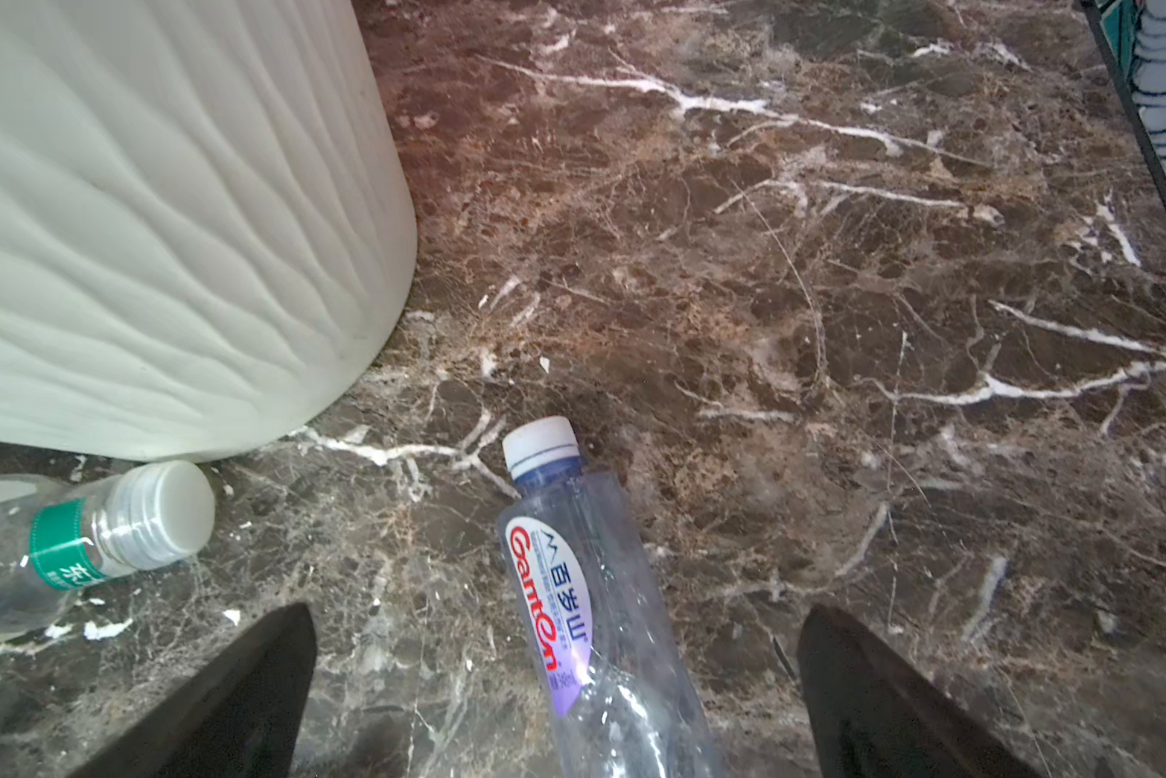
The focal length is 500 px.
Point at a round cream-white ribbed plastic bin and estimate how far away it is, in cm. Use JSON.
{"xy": [129, 212], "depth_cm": 12.0}
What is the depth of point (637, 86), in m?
0.334
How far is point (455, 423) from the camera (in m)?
0.258
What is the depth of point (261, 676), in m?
0.079
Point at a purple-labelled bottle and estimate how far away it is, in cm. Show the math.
Location: (630, 724)
Opposite edges: (528, 638), (658, 590)
Span in the image = √((658 - 528)² + (638 - 590)²) = 139 px
True span ≈ 5.1 cm
Distance from the camera = focal length · true span / span in the image = 500 · 5.1 / 139 = 18.3 cm
